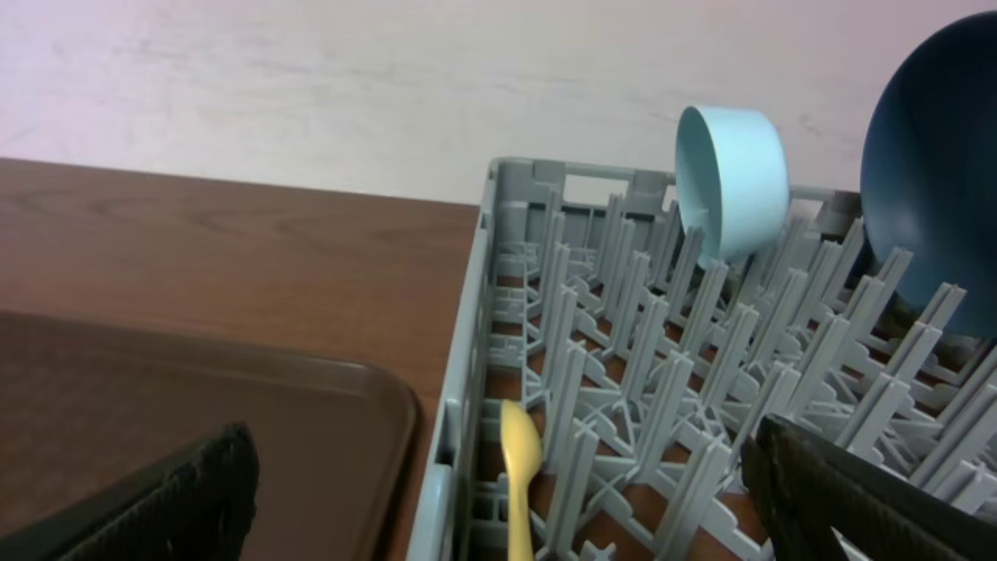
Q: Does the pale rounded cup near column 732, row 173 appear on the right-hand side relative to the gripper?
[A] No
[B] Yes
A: [B]
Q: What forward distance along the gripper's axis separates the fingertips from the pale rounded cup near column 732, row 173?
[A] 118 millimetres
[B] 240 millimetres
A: [B]
